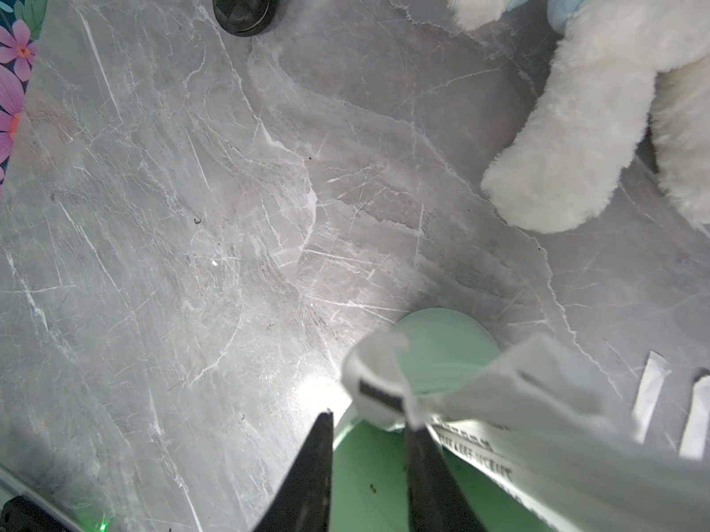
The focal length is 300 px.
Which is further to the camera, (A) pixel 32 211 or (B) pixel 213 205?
(A) pixel 32 211

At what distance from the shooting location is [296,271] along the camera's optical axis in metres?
0.273

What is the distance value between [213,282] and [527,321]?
27.9 cm

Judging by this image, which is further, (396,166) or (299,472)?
(396,166)

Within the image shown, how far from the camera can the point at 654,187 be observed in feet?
0.690

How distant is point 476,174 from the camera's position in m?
0.237

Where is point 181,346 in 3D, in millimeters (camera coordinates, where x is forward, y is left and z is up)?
(302, 173, -74)

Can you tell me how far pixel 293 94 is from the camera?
10.63 inches

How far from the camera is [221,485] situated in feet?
0.967

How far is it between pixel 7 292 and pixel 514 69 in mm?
570

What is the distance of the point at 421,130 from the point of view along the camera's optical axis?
0.246m

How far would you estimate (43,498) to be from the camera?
13.63 inches

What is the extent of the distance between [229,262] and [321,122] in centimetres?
14.9

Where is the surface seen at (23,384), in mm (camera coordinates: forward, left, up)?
(351, 379, -126)

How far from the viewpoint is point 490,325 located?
0.237m

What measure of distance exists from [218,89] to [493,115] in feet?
0.824

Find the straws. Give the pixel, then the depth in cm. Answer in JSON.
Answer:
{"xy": [693, 417], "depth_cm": 20.8}

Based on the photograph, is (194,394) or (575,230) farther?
(194,394)
